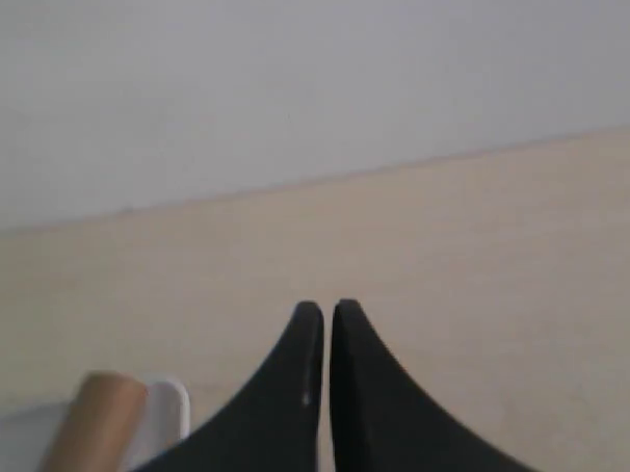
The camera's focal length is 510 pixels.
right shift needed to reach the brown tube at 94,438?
Nope.
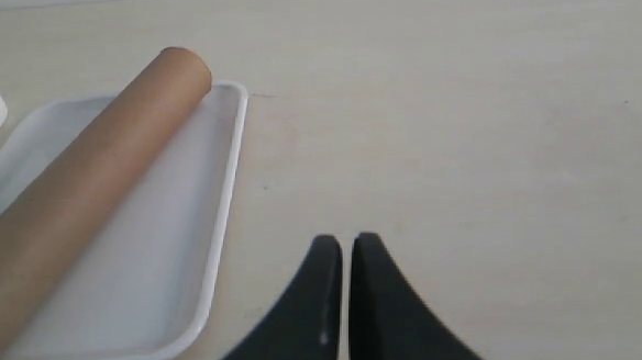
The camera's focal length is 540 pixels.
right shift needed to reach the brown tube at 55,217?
Nope.
